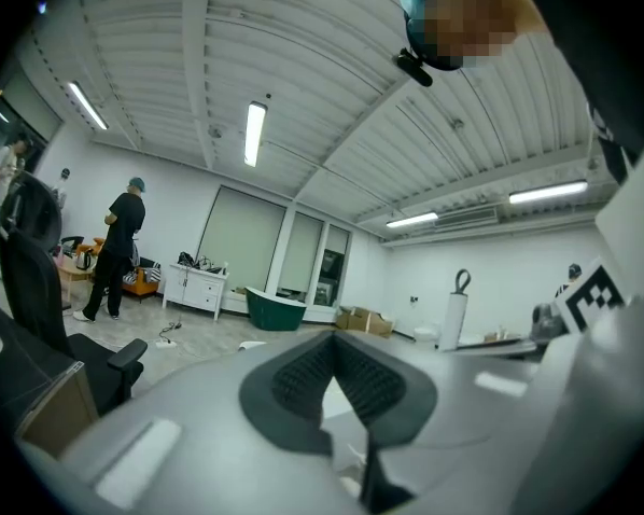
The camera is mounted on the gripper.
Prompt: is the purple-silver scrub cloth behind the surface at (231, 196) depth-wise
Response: Purple-silver scrub cloth not found.

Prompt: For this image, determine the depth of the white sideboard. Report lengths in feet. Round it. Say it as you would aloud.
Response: Seven feet.

